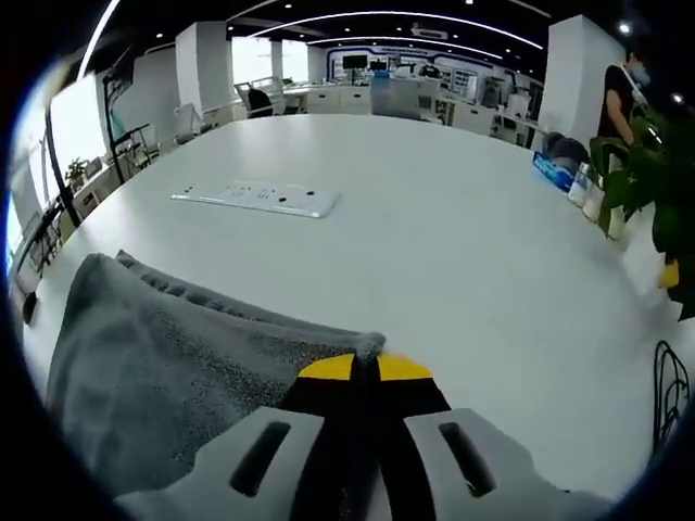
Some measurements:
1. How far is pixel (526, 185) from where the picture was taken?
~32.4 cm
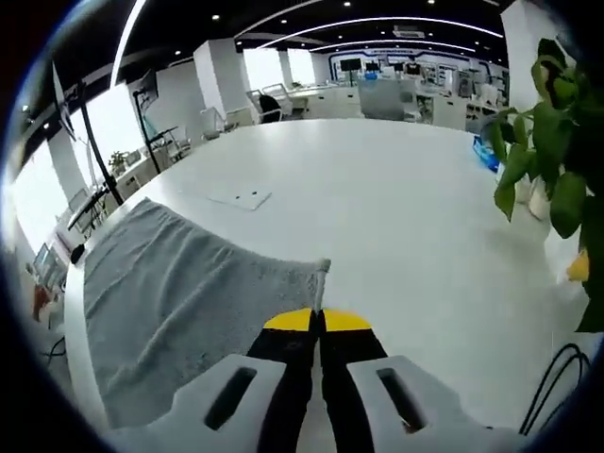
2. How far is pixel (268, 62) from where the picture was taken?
~439.8 cm
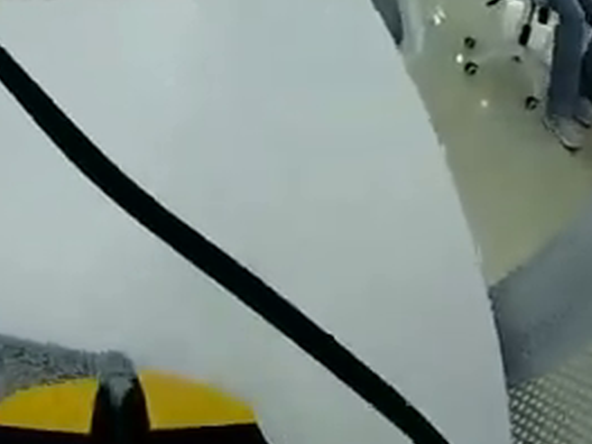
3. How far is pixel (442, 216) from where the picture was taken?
~21.9 cm
